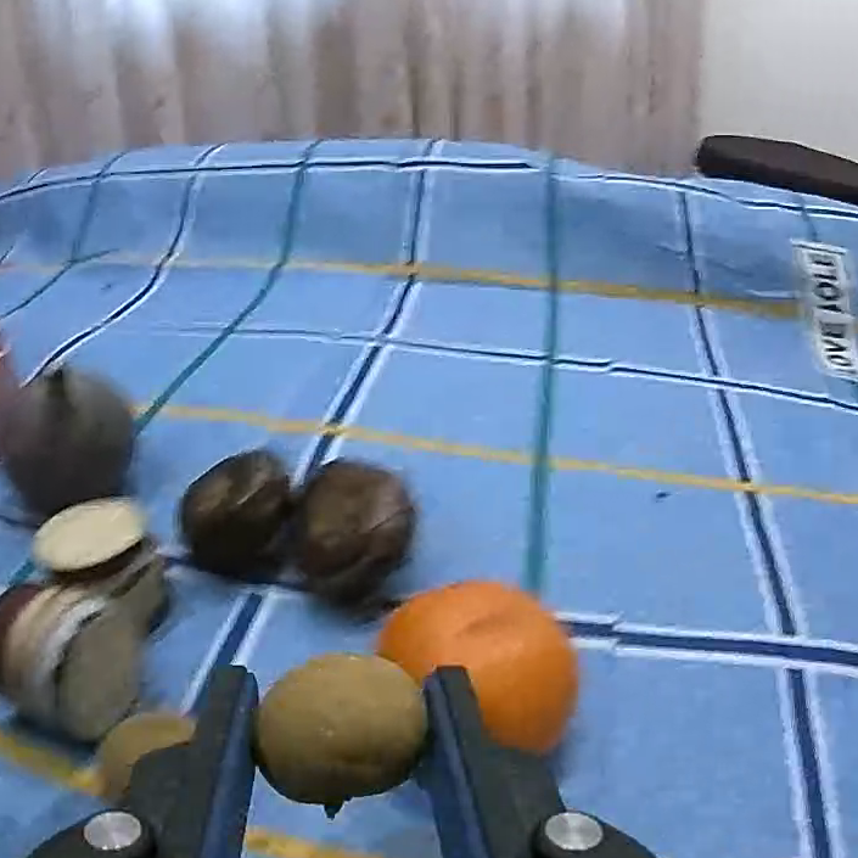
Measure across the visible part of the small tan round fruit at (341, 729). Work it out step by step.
True size ≈ 2.3 cm
Endpoints: (341, 652), (341, 803)
Size in pixels = 803 - 652 = 151 px
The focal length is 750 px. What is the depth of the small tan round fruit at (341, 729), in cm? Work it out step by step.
Distance = focal length × true size / size in pixels = 750 × 2.3 / 151 = 11.4 cm
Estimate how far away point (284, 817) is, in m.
0.154
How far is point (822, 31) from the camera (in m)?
1.614
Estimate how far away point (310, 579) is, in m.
0.204
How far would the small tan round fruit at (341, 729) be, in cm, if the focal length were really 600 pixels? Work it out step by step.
Distance = focal length × true size / size in pixels = 600 × 2.3 / 151 = 9.1 cm
